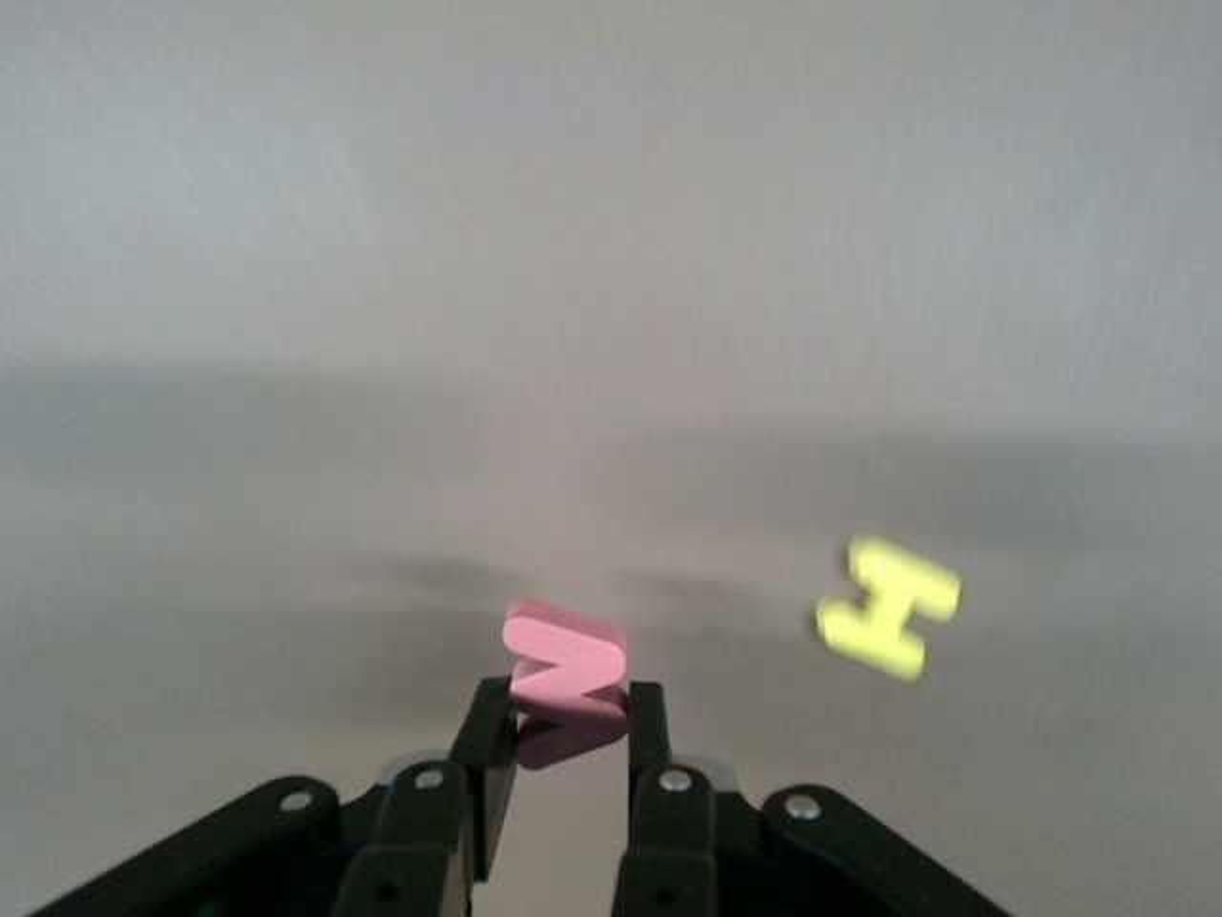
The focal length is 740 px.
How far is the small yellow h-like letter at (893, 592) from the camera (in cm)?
21.2
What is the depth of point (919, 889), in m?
0.092
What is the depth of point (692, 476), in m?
0.211
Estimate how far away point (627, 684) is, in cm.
22.2
